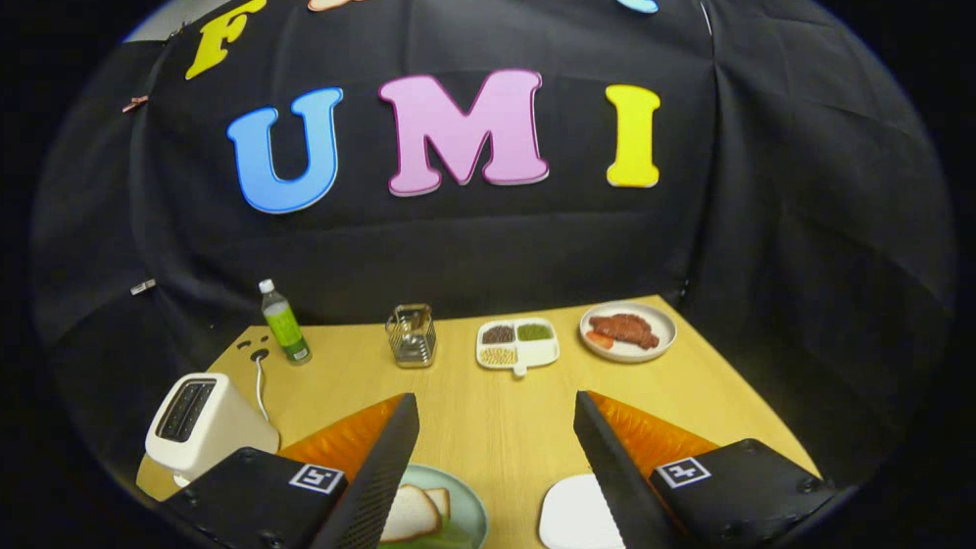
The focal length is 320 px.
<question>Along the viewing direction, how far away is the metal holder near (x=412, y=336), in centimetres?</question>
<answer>58.1 cm</answer>
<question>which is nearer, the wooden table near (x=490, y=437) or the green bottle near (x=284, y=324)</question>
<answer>the wooden table</answer>
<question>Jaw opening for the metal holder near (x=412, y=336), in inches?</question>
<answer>3.6 in</answer>
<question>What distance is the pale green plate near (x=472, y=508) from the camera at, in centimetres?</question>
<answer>28.0 cm</answer>
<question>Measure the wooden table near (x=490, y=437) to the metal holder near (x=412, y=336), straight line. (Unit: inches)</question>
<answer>10.4 in</answer>
